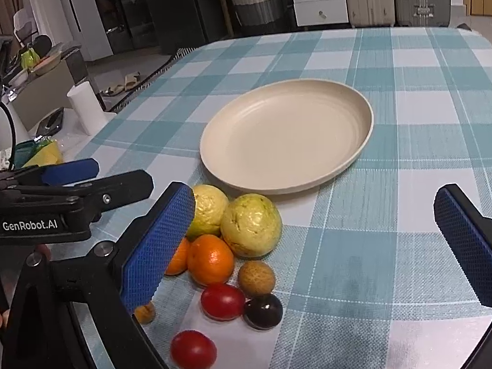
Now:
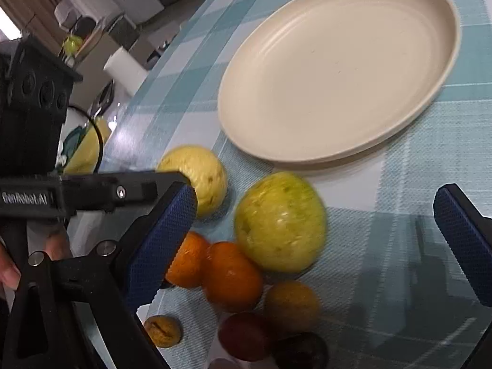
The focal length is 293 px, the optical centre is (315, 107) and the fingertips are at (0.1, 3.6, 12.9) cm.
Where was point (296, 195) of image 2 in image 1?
[267, 203]
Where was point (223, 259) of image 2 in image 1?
[208, 245]
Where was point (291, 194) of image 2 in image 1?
[265, 203]
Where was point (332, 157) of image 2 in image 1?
[282, 190]
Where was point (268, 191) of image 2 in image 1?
[250, 199]
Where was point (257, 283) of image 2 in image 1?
[231, 263]
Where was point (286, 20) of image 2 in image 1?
[253, 101]
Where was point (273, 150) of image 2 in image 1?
[241, 182]
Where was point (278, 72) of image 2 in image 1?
[244, 137]
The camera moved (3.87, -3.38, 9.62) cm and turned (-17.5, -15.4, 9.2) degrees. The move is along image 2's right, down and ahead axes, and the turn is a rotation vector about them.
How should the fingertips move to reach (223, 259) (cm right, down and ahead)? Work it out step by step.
Match in image 1: (208, 245)
Lens distortion: large, but it has little effect on this depth
Without the rotation = (208, 245) rotated by (17.5, 15.4, -9.2) degrees = (310, 150)
Parallax in y = 150 - 259 = -109 px
Pixels from centre = 150 - 107 = 43 px
Depth = (focal length × move down - pixels from centre × move ahead) / parallax = (293 × (-3.38) - 43 × 9.62) / (-109) = (-990.34 - 413.66) / (-109) = -1404 / (-109) = 12.9 cm
Right of the camera ≈ -4.7 cm
Down from the camera ≈ 7.8 cm
Offset = (right, down, depth) - fingertips = (-4.7, 7.8, 12.9) - (0.1, 3.6, 12.9) = (-4.8, 4.2, 0.0) cm
Between the fingers? no
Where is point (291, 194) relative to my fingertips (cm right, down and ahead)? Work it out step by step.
Match in image 1: (265, 203)
Lens distortion: small
Without the rotation = (265, 203) rotated by (17.5, 15.4, -9.2) degrees = (353, 110)
Parallax in y = 110 - 194 = -84 px
Pixels from centre = 110 - 107 = 3 px
Depth = (focal length × move down - pixels from centre × move ahead) / parallax = (293 × (-3.38) - 3 × 9.62) / (-84) = (-990.34 - 28.86) / (-84) = -1019.2 / (-84) = 12.1 cm
Right of the camera ≈ -1.0 cm
Down from the camera ≈ 3.8 cm
Offset = (right, down, depth) - fingertips = (-1.0, 3.8, 12.1) - (0.1, 3.6, 12.9) = (-1.1, 0.2, -0.8) cm
Between the fingers? yes
